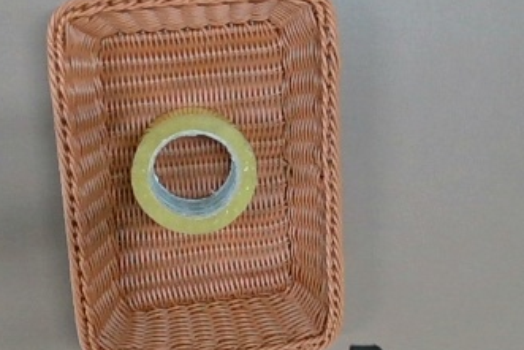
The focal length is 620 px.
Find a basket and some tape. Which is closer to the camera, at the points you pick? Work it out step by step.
Basket: pixel (249, 290), depth ≈ 61.8 cm
Tape: pixel (186, 216), depth ≈ 55.5 cm
Depths: 55.5 < 61.8
Answer: tape
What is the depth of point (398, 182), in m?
0.610
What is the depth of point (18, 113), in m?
0.583
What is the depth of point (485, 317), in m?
0.636
